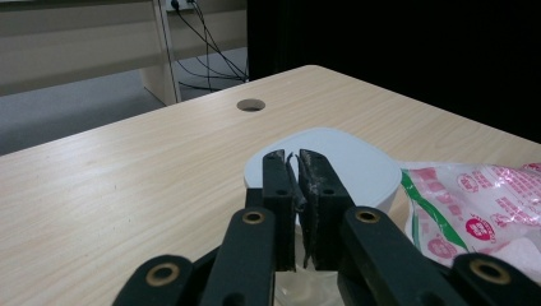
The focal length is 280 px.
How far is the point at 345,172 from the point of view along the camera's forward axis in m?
0.159

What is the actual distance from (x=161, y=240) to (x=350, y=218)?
22.7 centimetres

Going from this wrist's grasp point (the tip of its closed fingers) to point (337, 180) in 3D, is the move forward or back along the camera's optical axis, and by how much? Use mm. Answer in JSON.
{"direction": "back", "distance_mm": 26}

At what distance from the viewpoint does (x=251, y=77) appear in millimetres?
1646

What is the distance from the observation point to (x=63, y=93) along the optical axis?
2.002 m

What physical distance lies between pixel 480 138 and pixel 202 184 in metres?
0.407

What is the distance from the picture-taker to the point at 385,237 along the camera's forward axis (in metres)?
0.063

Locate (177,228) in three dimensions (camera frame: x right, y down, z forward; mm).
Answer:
(-88, 72, 263)

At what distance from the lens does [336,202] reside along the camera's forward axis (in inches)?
3.10

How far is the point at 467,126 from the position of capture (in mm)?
437

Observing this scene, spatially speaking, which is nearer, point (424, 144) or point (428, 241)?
point (428, 241)

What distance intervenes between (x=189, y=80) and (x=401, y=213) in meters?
2.064

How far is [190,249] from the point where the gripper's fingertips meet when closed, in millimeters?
173

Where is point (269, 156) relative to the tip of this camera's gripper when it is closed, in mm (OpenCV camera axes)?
(-10, -6, 4)

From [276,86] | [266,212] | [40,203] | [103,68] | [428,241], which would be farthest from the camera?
[103,68]

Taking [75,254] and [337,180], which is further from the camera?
[75,254]

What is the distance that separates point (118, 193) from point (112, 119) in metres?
1.684

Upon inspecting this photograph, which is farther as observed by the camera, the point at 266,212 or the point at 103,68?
the point at 103,68

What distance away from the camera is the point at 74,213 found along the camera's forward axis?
27.4cm

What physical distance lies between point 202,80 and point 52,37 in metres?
0.978

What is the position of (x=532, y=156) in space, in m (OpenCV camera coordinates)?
(0.360, 0.004, 0.377)

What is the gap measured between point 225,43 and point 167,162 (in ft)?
5.316

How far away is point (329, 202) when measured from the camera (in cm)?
7.9

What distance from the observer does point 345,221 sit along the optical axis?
0.071 m

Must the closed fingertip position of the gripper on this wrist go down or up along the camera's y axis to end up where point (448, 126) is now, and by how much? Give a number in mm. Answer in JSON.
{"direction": "up", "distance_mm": 49}

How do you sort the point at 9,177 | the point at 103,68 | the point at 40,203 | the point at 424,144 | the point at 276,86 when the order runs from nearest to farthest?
the point at 40,203 → the point at 9,177 → the point at 424,144 → the point at 276,86 → the point at 103,68

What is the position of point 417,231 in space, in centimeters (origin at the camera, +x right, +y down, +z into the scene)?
(12.7, 6.7, 23.7)
